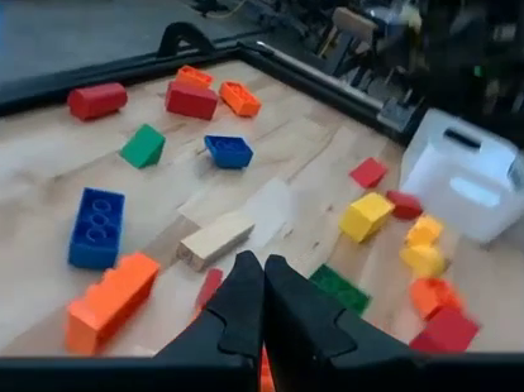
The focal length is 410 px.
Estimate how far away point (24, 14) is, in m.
2.955
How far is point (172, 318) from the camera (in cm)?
27.5
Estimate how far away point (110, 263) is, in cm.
27.7
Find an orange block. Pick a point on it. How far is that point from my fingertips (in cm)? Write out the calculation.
Where the fingertips would meet: at (258, 278), depth: about 11.0 cm
Orange block: at (113, 302), depth: about 23.3 cm
Ahead = object depth - fingertip depth = 23.3 - 11.0 = 12.3 cm
Right of the fingertips: about -7.1 cm
Down from the fingertips: about 3.6 cm
Distance = sqrt(ahead^2 + right^2 + down^2) = sqrt(12.3^2 + (-7.1)^2 + 3.6^2) = 14.7 cm
